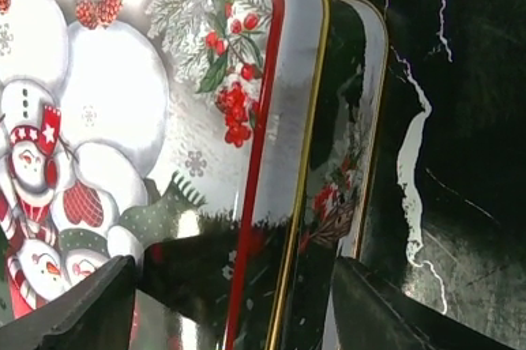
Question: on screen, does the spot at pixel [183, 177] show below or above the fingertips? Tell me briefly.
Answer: The spot at pixel [183, 177] appears above the fingertips in the photo.

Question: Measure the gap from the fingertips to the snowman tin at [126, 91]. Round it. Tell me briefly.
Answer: My estimate: 2in.

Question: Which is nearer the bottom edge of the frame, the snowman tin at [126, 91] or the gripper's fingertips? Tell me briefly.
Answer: The gripper's fingertips are nearer the bottom of the frame than the snowman tin at [126, 91].

